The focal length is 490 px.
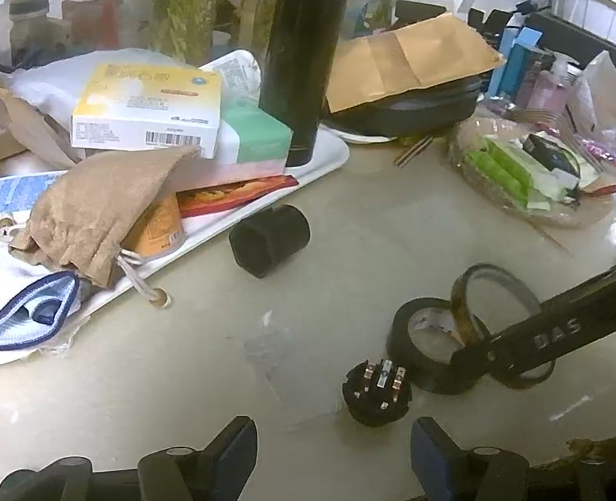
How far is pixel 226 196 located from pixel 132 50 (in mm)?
194

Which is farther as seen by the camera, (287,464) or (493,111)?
(493,111)

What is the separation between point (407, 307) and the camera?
1.073 feet

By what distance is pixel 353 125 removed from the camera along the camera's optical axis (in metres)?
0.56

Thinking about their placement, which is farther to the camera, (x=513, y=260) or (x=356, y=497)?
(x=513, y=260)

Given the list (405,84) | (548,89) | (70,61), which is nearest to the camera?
(70,61)

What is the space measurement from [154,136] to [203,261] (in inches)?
3.99

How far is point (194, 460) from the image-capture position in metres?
0.10

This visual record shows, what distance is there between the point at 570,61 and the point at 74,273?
78.2 centimetres

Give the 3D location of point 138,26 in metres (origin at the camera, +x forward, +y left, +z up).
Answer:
(0.742, 0.292, 0.393)

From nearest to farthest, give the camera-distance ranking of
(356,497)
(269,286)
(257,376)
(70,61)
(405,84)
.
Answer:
1. (356,497)
2. (257,376)
3. (269,286)
4. (70,61)
5. (405,84)

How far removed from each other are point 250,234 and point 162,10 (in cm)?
27.6

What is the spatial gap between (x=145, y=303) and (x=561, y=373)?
311 mm

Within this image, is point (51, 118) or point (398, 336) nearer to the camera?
point (398, 336)

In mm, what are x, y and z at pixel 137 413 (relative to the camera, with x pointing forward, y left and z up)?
(253, 98, -90)

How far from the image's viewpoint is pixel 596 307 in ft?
0.58

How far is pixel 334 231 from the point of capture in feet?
1.38

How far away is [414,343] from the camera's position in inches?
12.80

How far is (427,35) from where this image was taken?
546mm

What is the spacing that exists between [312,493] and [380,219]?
27.3cm

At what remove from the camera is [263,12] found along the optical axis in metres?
0.63

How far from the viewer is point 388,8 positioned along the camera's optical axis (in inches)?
27.21

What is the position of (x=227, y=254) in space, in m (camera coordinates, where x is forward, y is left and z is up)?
(0.373, 0.062, -0.003)
